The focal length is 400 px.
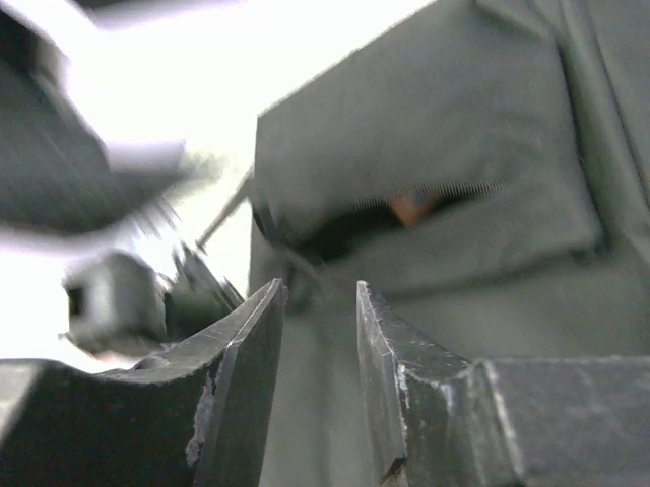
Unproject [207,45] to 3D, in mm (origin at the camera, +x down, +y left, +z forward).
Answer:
(-280, 179, 565)

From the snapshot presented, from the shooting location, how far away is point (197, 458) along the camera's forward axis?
67 mm

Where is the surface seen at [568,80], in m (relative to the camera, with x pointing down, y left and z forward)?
(-0.089, -0.129, 0.217)

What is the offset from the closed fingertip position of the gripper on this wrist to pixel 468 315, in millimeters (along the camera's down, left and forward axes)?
(23, -82, 77)

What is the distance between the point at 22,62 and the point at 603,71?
0.900 ft

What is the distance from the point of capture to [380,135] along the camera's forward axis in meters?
0.268

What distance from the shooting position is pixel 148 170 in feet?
0.457

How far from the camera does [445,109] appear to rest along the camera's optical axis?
24.7 centimetres

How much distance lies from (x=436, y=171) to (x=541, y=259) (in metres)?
0.074

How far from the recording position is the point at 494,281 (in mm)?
218

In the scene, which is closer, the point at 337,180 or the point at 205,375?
the point at 205,375

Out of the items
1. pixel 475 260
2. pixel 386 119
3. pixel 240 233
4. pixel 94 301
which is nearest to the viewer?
pixel 475 260

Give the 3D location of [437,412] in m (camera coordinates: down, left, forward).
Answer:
(0.020, -0.012, 0.047)

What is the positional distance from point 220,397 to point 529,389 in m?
0.059

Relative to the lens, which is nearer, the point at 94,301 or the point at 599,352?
the point at 599,352

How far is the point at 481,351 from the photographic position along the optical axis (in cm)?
21.6

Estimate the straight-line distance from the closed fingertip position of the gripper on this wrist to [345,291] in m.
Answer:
0.131

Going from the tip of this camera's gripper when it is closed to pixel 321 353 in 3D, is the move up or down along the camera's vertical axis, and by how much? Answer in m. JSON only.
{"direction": "down", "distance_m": 0.063}

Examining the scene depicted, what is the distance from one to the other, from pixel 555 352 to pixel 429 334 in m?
0.069

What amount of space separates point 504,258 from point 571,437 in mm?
199

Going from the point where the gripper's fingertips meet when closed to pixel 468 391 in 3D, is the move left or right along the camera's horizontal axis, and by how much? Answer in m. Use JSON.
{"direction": "right", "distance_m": 0.019}

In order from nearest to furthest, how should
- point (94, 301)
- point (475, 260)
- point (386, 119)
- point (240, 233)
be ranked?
point (475, 260), point (386, 119), point (94, 301), point (240, 233)

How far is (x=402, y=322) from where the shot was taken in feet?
0.336

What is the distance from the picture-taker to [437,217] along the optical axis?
230 millimetres

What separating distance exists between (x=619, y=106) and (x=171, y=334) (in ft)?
1.245

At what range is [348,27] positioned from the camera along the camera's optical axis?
413 mm

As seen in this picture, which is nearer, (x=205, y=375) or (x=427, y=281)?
(x=205, y=375)
